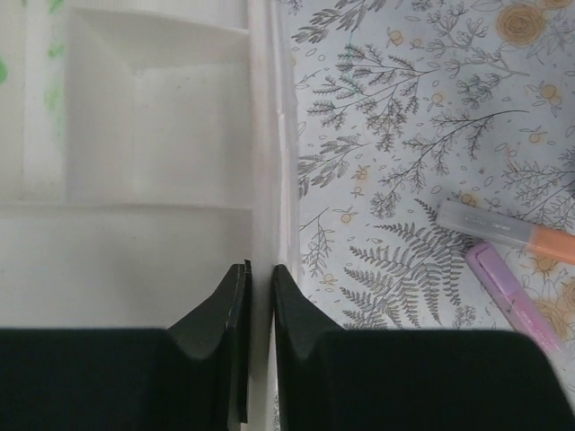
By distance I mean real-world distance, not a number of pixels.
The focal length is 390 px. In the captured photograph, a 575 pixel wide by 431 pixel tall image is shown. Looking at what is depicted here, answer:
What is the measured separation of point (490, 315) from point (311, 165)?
20.5 cm

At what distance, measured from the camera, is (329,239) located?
13.91 inches

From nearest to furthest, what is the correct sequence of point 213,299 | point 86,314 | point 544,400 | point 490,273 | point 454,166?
point 544,400
point 213,299
point 86,314
point 490,273
point 454,166

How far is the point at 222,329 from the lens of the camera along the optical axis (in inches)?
3.23

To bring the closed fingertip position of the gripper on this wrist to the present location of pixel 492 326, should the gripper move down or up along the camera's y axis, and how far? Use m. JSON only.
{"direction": "down", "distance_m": 0.076}

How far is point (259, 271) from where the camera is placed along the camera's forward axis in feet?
0.436

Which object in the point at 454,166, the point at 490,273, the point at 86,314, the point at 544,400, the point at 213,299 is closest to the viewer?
the point at 544,400

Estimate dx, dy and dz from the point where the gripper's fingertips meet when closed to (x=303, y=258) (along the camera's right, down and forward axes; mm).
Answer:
(24, 19, 205)

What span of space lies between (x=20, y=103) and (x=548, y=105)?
399mm

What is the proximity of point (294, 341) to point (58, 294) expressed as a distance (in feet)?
0.457

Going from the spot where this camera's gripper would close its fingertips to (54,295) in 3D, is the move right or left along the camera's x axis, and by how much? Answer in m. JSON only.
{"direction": "left", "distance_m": 0.095}

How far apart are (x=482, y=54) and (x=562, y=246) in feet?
0.588

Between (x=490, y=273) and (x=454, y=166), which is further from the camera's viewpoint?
(x=454, y=166)

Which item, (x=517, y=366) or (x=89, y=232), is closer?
(x=517, y=366)

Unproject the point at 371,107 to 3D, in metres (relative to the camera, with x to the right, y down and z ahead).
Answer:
(0.076, -0.099, 0.357)

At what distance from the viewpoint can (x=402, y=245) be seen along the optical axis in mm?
349

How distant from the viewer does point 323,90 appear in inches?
14.20

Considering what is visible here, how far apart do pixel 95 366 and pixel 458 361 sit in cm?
3.1

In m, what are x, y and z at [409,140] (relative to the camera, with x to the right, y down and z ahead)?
(0.109, -0.067, 0.354)

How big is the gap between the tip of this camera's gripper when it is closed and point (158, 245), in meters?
0.053

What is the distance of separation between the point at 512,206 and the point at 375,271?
131 millimetres

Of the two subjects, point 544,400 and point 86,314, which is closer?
point 544,400

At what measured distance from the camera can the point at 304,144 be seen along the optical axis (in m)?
0.359

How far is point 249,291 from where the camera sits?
0.423 ft

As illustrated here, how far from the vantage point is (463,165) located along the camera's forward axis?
1.148ft

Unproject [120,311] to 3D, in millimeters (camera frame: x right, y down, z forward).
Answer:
(-74, 43, 168)

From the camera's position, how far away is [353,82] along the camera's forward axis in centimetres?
36.0
